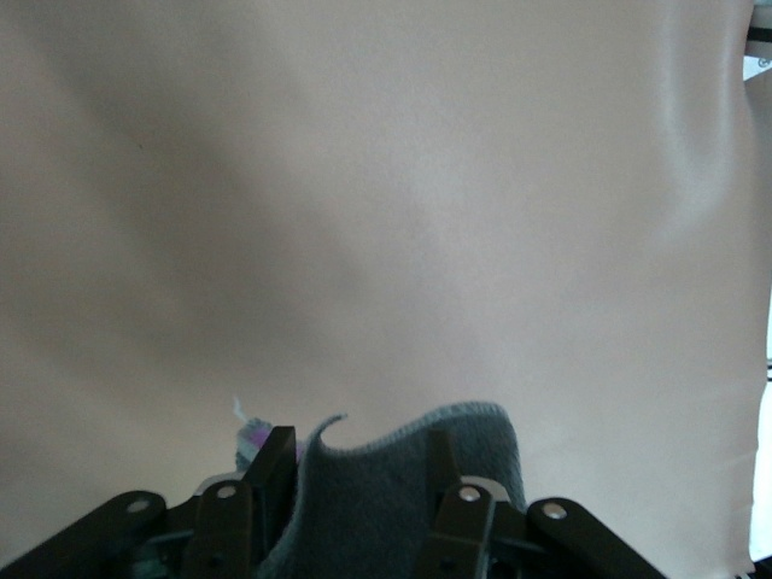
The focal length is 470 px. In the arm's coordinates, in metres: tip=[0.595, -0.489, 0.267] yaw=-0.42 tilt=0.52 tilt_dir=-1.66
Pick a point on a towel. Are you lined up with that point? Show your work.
Towel: at (386, 495)
Spot straight below the gripper: (360, 471)
Gap right in the image ~ 0.006 m
Gap up in the image ~ 0.005 m, ignoring height (the point only appears below the landing spot because of the viewpoint)
Image right, in the arm's axes = (cos(yaw), sin(yaw)) = (cos(-0.42), sin(-0.42)) = (0.913, -0.408)
Image up, in the arm's axes = (-sin(yaw), cos(yaw)) = (0.408, 0.913)
Move = gap right * image right + gap up * image up = 0.006 * (0.913, -0.408) + 0.005 * (0.408, 0.913) = (0.008, 0.002) m
Target = tip + move = (0.595, -0.489) + (0.008, 0.002) = (0.603, -0.487) m
Distance to move = sqrt(0.008**2 + 0.002**2) = 0.008 m
Lined up (within 0.02 m)? 0.008 < 0.02, so yes
